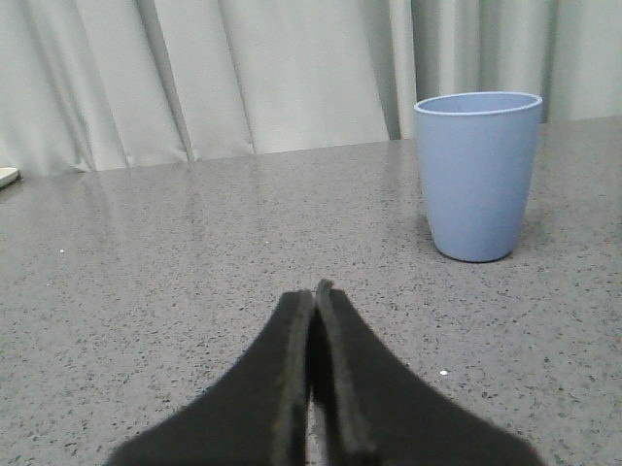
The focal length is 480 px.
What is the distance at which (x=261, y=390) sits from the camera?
2.87 inches

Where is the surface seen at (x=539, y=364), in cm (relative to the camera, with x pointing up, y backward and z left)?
(-7.4, -23.1, -10.9)

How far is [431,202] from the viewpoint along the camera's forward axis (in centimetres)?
32.7

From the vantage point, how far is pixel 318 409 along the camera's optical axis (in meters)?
0.10

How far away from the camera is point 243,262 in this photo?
1.201ft

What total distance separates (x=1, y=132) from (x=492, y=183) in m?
0.67

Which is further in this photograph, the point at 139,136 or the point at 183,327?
the point at 139,136

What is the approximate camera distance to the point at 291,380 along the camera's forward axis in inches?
3.02

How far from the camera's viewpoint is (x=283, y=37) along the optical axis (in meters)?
0.63

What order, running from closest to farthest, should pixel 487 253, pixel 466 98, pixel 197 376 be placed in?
pixel 197 376, pixel 487 253, pixel 466 98

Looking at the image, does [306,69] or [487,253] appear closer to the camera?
[487,253]

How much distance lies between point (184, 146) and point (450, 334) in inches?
20.58

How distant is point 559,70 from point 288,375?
2.454 feet

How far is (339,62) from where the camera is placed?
25.07 inches

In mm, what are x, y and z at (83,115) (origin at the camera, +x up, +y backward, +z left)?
(134, -665, 317)

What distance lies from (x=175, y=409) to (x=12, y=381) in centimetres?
10.5

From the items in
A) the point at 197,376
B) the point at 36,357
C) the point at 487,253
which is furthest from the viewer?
the point at 487,253

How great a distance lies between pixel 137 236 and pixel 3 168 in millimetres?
391

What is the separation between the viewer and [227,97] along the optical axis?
65.1 centimetres

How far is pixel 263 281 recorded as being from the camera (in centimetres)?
33.5

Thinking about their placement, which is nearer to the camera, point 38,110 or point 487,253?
point 487,253

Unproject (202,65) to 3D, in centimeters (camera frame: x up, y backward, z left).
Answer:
(19.2, -63.0, 14.4)

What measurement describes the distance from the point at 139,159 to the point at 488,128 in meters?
0.54
